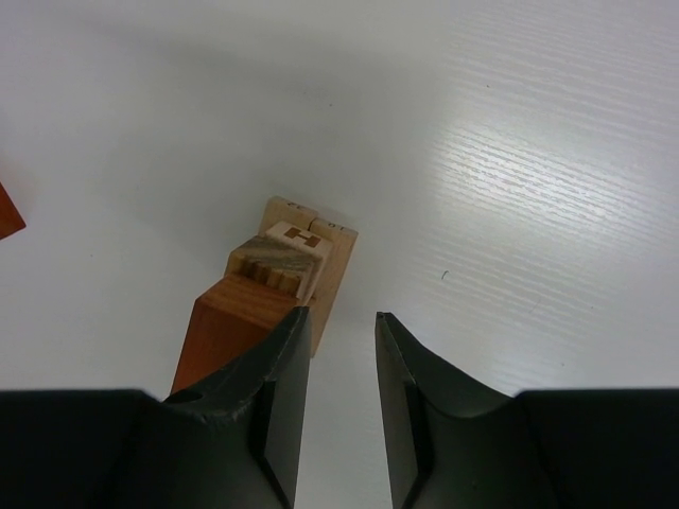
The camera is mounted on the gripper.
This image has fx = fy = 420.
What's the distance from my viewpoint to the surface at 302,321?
Depth: 12.8 cm.
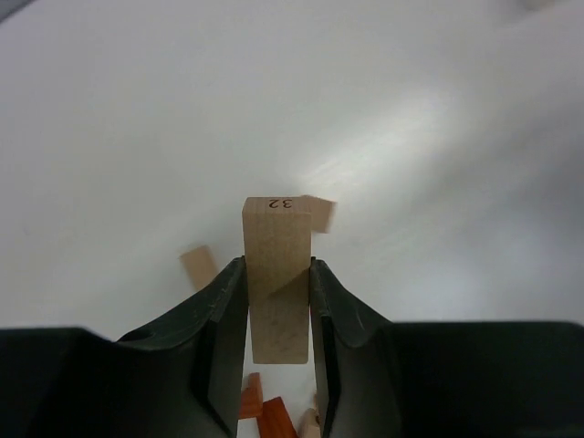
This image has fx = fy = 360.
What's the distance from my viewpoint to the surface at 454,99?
Depth: 34.5 cm.
